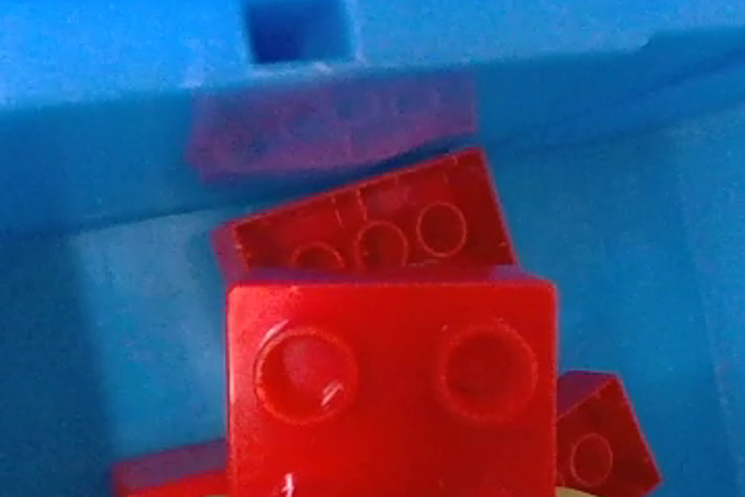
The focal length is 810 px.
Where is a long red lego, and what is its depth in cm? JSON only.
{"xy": [423, 214], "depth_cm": 18.5}
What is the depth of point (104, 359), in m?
0.175
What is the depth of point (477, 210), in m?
0.190
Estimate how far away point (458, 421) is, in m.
0.075
